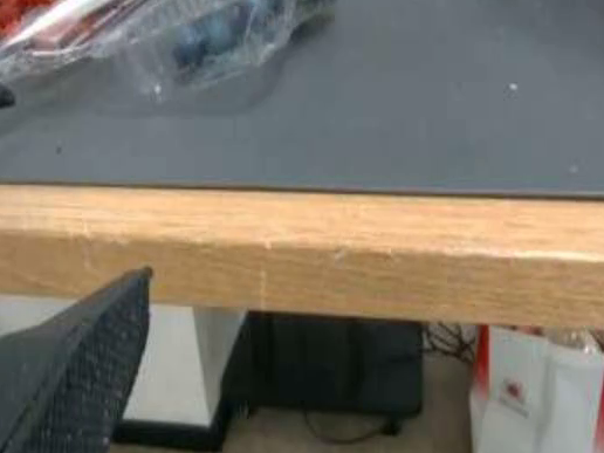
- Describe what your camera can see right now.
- A dark grey tabletop with a light wooden edge runs across the view, with clear plastic packaging holding something blue and something red at its upper left. Below the edge there is a white object, a black boxy object, some cables and a white and red bag on the floor. Part of a dark, textured gripper finger shows at the lower left.
- Could you tell me how far apart pixel x=279, y=219 and the container at x=206, y=13 really are? Use a full sentence.
- The actual distance between pixel x=279, y=219 and the container at x=206, y=13 is close to 16 cm.
- Which of pixel x=134, y=98 or pixel x=468, y=118 is the shorter distance from the camera? Use a full sentence.
- In this photo, of pixel x=134, y=98 and pixel x=468, y=118, the one closer to the camera is pixel x=468, y=118.
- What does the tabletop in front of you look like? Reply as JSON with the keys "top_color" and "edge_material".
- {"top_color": "dark grey", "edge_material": "light wood"}
- Let me know the depth of the container at x=206, y=13. Use a full sentence.
- The depth of the container at x=206, y=13 is 33 cm.
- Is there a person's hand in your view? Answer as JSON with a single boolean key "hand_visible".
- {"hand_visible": false}
